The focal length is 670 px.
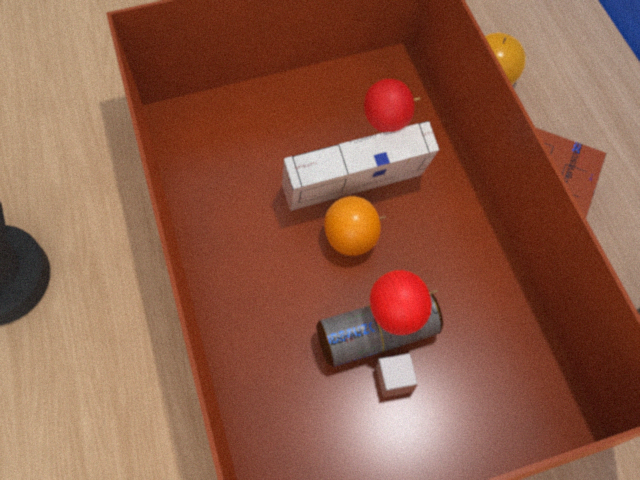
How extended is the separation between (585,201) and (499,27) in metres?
0.328

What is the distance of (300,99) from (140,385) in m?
0.431

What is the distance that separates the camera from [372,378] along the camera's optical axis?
755mm

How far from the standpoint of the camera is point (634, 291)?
2.654ft

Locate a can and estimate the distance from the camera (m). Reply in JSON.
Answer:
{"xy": [367, 334], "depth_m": 0.725}

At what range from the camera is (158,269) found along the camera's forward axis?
0.813m

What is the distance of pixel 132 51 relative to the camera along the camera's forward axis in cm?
82.6

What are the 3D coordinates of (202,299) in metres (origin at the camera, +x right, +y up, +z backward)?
(-0.138, -0.070, -0.794)

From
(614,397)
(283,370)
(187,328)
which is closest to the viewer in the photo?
(187,328)

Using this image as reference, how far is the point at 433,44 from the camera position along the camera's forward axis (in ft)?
2.948

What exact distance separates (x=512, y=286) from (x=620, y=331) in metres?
0.174

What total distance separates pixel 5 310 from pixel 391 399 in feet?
1.447

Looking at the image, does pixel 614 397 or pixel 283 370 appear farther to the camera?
pixel 283 370

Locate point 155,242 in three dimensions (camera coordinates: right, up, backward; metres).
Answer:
(-0.202, -0.003, -0.829)

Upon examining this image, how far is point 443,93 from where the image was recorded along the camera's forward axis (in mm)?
911

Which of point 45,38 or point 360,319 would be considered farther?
point 45,38

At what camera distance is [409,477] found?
0.709m

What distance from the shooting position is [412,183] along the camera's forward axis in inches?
34.17
